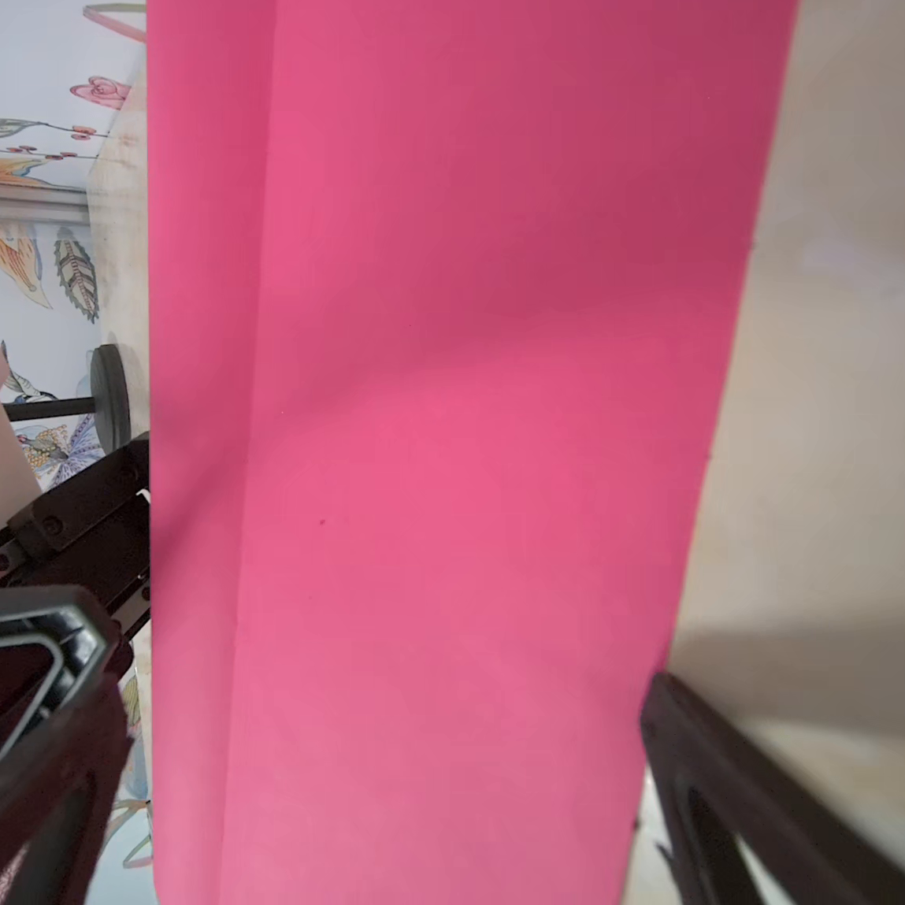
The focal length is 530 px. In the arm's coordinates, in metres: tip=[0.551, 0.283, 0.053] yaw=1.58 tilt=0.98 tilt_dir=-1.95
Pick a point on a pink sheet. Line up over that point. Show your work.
Pink sheet: at (539, 325)
Where the gripper would land: (510, 652)
Offset right in the picture ≈ 0.007 m
Offset up in the picture ≈ 0.065 m
Picture right, in the arm's axes = (cos(yaw), sin(yaw)) = (cos(1.58), sin(1.58)) = (-0.009, 1.000)
Picture up, in the arm's axes = (-sin(yaw), cos(yaw)) = (-1.000, -0.009)
Move = offset right · picture right + offset up · picture up = 0.007 · (-0.009, 1.000) + 0.065 · (-1.000, -0.009) = (-0.065, 0.006) m
Target = tip + move = (0.551, 0.283) + (-0.065, 0.006) = (0.486, 0.289) m
Length of the move = √((-0.065)² + 0.006²) = 0.065 m
Lined up before moving (within 0.02 m)? 0.065 ≥ 0.02, so no
